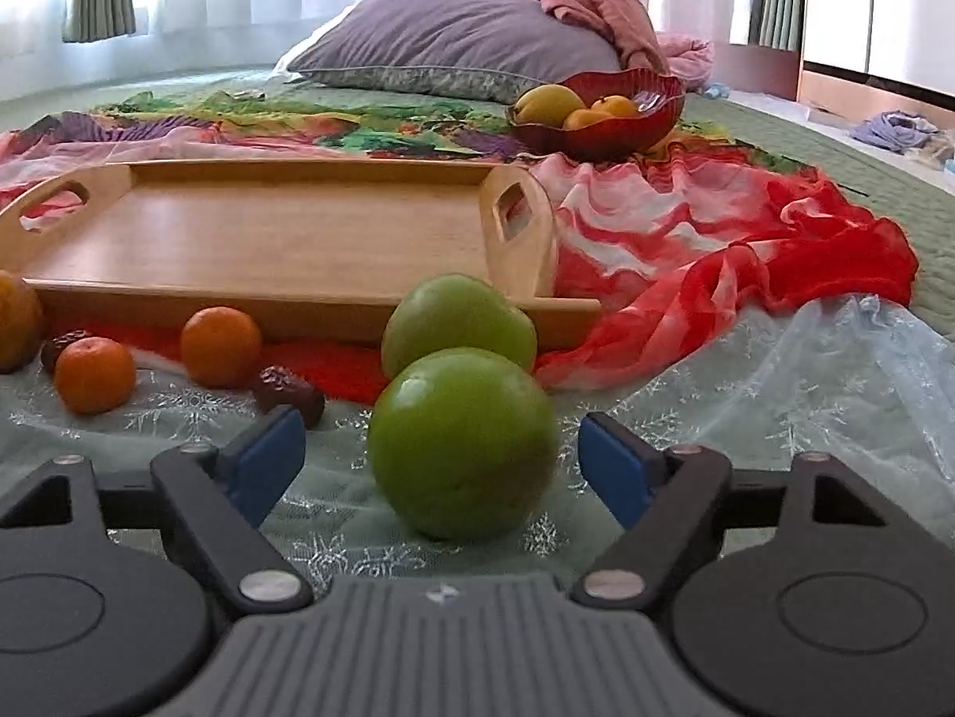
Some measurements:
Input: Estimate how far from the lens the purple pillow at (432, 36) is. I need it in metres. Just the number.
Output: 1.047
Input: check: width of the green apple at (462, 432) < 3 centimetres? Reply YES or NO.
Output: NO
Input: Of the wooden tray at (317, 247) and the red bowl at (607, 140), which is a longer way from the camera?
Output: red bowl
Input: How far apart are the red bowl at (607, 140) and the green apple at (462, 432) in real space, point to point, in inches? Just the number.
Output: 20.0
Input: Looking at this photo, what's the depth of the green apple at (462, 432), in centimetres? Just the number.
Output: 14.8
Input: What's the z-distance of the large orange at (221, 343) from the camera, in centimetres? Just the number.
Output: 22.7
